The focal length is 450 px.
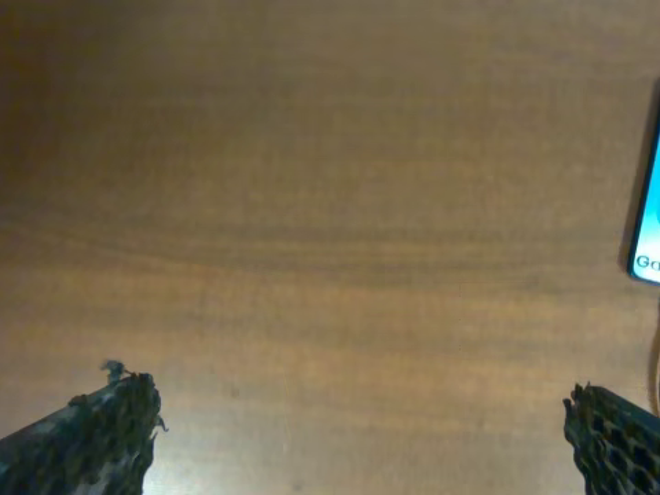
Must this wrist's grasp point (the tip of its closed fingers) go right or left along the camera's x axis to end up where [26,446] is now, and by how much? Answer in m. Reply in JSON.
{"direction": "left", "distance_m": 0.053}

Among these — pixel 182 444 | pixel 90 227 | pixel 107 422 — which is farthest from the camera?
pixel 90 227

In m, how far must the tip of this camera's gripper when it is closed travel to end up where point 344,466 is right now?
0.260

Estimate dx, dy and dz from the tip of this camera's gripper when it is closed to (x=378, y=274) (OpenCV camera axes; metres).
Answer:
(0.030, -0.013, 0.248)

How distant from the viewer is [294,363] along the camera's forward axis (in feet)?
1.128

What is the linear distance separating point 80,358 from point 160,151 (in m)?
0.183

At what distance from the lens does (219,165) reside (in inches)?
15.25

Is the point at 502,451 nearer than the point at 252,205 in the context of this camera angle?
Yes

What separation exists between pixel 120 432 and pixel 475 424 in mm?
276

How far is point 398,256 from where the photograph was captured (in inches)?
13.46

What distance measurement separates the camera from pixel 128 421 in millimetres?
95

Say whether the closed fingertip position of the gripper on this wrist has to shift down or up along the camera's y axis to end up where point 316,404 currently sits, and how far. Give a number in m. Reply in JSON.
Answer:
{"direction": "down", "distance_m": 0.084}

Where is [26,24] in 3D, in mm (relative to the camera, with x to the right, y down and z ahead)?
(-291, -216, 458)

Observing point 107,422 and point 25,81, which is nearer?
point 107,422

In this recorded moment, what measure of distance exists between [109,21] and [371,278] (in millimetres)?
351

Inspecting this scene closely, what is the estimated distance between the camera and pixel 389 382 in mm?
326

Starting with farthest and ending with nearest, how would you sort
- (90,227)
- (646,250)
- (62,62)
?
(62,62)
(90,227)
(646,250)

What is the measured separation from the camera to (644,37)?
1.089ft

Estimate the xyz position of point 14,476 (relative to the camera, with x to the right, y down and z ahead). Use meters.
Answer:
(-0.044, 0.032, 0.067)

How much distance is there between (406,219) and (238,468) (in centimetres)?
22.6

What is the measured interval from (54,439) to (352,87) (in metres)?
0.350

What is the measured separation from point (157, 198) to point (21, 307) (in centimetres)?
14.7

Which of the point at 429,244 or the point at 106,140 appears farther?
the point at 106,140

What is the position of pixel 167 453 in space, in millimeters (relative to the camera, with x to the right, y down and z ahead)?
(-124, 157, 353)

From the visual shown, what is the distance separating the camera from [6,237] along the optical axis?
41.7 centimetres

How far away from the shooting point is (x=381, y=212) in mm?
351

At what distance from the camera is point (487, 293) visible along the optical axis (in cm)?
32.3
